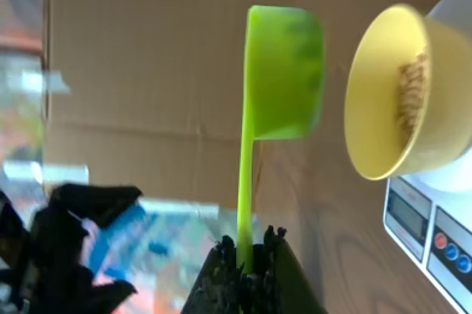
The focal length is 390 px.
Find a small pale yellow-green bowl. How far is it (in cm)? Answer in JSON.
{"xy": [403, 35], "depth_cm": 29.2}
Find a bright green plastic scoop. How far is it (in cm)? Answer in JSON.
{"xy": [283, 43], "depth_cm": 11.8}
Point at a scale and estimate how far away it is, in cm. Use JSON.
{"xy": [467, 211], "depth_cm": 25.7}
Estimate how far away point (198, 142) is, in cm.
108.5
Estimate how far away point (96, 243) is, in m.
1.15
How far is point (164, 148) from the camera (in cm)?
108.1
